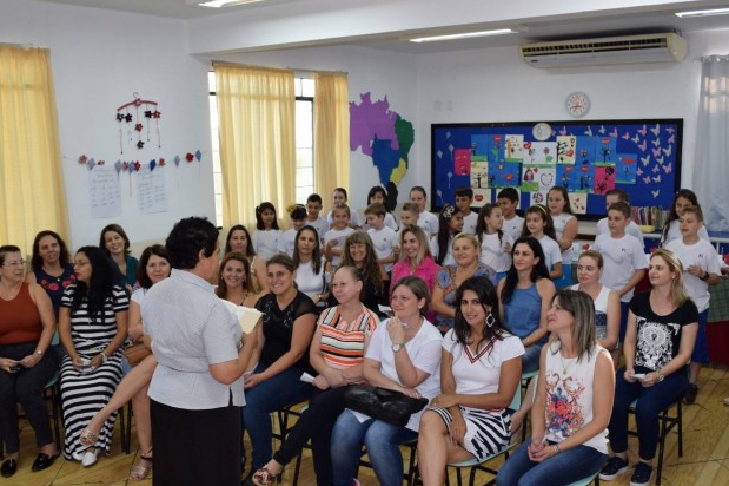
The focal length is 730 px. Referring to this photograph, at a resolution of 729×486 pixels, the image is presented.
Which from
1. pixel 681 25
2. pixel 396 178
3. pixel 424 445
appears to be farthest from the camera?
pixel 396 178

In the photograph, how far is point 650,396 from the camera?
3780 millimetres

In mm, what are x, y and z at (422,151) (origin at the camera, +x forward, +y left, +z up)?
(9571, -759, 1198)

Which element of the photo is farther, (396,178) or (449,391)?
(396,178)

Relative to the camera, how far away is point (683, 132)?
7.66m

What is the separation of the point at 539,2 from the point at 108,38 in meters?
3.44

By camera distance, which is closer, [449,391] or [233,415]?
[233,415]

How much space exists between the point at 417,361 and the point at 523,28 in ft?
15.3

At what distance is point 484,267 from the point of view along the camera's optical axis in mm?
4806

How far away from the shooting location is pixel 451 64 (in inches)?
361

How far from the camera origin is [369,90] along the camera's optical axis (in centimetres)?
869

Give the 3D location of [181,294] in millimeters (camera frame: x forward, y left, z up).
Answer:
(2499, 625, -176)

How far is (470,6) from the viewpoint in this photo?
15.8ft

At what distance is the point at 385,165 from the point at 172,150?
3212 millimetres

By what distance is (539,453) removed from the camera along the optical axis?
3.05m

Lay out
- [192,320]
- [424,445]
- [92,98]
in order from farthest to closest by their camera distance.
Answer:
[92,98] → [424,445] → [192,320]

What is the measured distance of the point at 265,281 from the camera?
495cm

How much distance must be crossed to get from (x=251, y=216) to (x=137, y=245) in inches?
49.1

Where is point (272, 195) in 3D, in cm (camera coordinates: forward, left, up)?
(733, 92, 48)

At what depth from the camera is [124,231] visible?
18.7ft

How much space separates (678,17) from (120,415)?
18.8 feet

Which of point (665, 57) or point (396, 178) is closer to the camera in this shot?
point (665, 57)

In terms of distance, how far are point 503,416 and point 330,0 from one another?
137 inches
